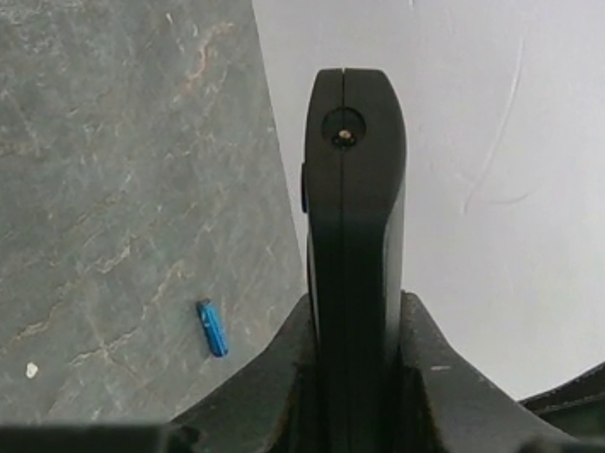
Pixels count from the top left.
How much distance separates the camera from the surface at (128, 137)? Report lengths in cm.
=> About 40.6 cm from the camera.
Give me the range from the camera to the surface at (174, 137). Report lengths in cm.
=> Its depth is about 46.9 cm.
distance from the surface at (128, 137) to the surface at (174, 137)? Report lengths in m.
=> Estimated: 0.065 m.
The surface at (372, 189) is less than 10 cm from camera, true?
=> Yes.
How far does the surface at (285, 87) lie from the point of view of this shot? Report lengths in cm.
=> Close to 74.3 cm.
